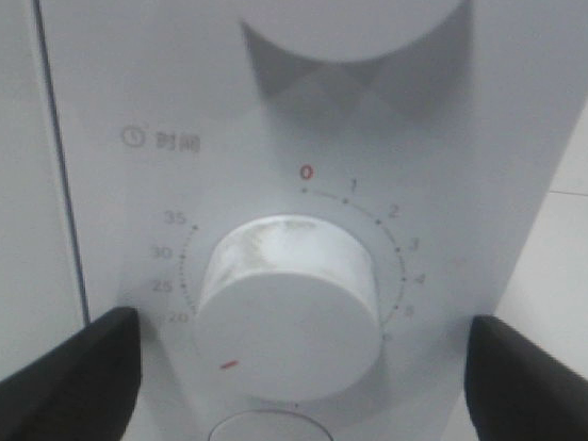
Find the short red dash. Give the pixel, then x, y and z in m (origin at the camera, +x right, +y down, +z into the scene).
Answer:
(226,364), at (-0.013, 0.028, 0.106)

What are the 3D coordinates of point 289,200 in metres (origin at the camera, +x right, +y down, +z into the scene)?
(-0.001, -0.004, 0.102)

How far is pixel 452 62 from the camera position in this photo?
87 millimetres

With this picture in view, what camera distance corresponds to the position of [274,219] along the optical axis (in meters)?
0.103

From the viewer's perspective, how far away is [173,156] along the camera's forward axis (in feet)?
0.321

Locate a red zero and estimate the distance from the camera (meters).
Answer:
[306, 172], 0.099 meters

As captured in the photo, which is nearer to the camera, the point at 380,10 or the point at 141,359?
the point at 380,10

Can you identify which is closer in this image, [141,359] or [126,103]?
[126,103]

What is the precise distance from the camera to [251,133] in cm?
9.5

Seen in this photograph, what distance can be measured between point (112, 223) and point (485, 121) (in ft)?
0.239

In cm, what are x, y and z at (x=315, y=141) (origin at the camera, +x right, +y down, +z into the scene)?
(0.4, -1.4, 9.5)

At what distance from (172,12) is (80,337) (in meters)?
0.058

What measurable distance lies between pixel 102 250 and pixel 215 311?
29 millimetres

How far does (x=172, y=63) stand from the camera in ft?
0.289

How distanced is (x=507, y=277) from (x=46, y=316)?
0.101 m

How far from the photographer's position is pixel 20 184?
4.03 inches

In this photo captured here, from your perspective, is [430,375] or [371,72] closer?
[371,72]

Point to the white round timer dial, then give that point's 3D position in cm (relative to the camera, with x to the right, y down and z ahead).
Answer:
[288,315], at (-0.1, 1.8, 9.9)

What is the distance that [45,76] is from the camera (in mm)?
91

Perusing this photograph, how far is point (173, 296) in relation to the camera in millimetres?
117
